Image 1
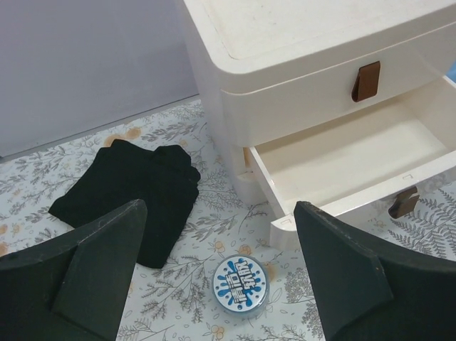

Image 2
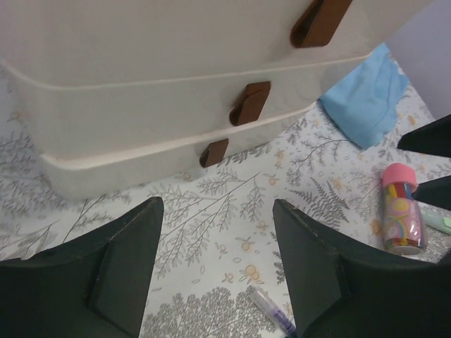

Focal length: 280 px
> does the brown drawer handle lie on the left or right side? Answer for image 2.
Right
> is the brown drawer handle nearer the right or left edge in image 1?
Right
